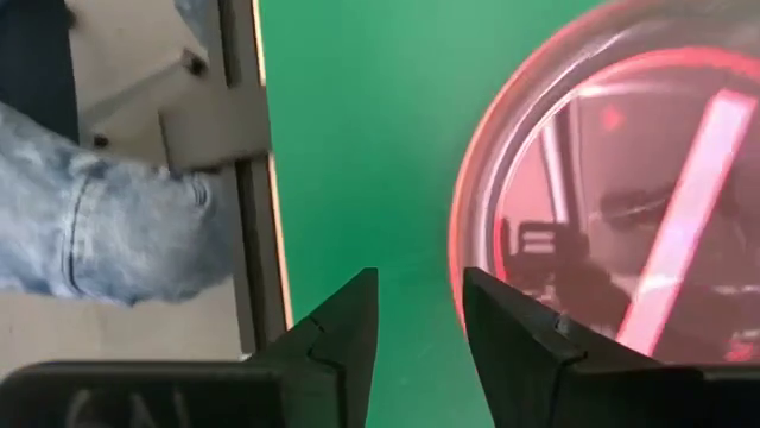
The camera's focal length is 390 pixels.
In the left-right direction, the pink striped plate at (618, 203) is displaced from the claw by 75 mm to the right.
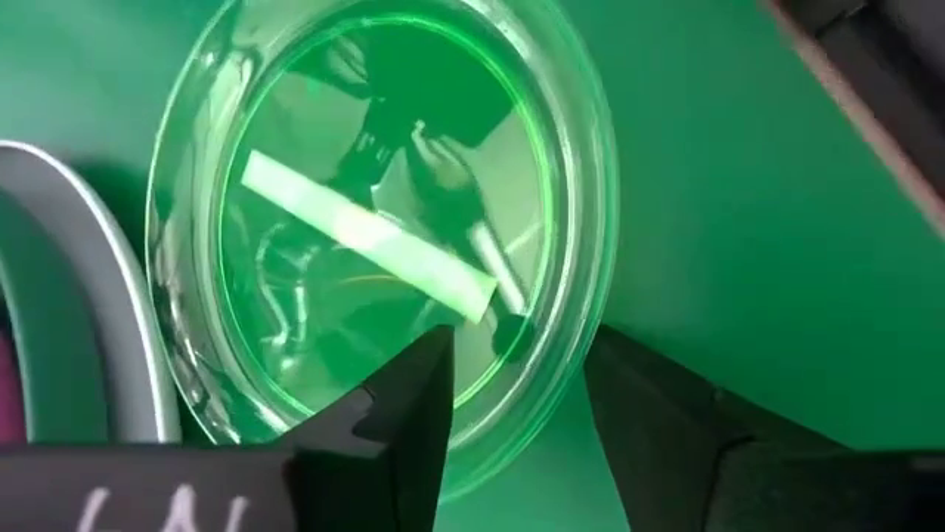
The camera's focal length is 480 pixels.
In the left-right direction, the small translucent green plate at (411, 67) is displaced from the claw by 27 mm to the left.
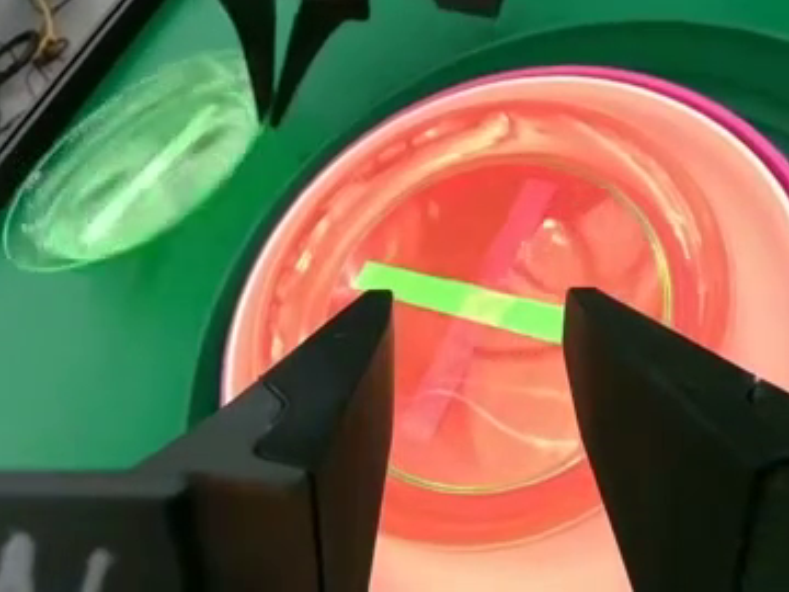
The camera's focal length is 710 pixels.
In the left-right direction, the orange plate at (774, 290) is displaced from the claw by 85 mm to the right.
